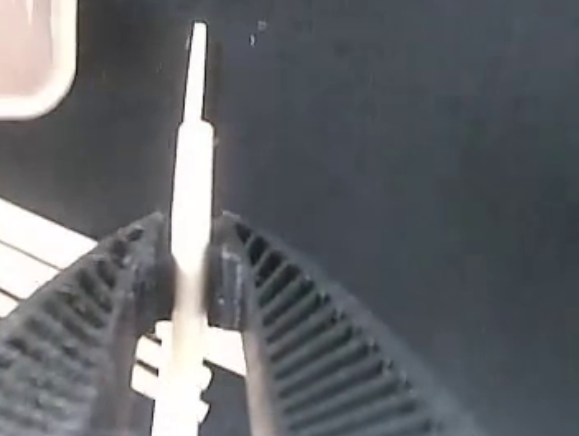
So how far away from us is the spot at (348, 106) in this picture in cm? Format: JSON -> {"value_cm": 25.1}
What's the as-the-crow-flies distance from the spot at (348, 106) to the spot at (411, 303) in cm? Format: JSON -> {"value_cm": 6.7}
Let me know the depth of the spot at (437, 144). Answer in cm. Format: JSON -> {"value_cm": 25.0}
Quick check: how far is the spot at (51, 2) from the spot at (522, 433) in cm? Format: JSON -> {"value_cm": 20.1}
